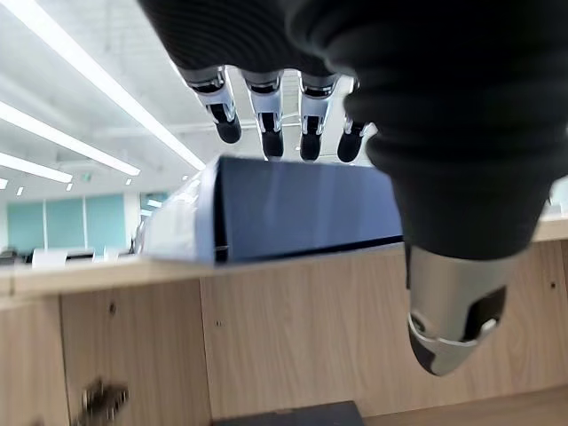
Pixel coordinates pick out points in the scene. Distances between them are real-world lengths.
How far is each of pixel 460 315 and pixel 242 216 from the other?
0.090 m

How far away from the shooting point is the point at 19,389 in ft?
0.592

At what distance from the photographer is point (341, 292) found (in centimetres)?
53.1

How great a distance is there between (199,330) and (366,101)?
507 mm

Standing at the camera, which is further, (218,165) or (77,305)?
(77,305)

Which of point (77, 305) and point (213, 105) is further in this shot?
point (77, 305)

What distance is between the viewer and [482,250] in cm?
6.2

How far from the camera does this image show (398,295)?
53.6cm

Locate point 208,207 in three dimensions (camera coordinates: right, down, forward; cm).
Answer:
(-3.6, -1.0, 12.4)

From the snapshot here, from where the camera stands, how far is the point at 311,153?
0.183 metres

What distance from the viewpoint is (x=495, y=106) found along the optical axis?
0.150ft

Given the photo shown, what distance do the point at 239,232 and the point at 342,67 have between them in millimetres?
81

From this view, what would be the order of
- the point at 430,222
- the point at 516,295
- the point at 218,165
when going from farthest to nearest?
the point at 516,295 > the point at 218,165 > the point at 430,222

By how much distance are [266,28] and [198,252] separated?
0.093 meters

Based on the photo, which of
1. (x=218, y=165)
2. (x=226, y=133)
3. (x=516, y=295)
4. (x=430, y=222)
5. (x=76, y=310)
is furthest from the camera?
(x=516, y=295)

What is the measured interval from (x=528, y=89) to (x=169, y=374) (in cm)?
42.3

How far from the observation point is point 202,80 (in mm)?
103

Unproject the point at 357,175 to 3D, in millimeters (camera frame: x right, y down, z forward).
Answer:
(38, -31, 159)

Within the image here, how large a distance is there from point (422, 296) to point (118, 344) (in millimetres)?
290

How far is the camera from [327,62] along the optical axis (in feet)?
0.214

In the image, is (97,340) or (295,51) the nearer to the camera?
(295,51)

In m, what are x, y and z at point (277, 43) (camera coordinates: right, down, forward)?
(-0.003, -0.050, 0.076)

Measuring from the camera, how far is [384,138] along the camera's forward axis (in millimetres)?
61
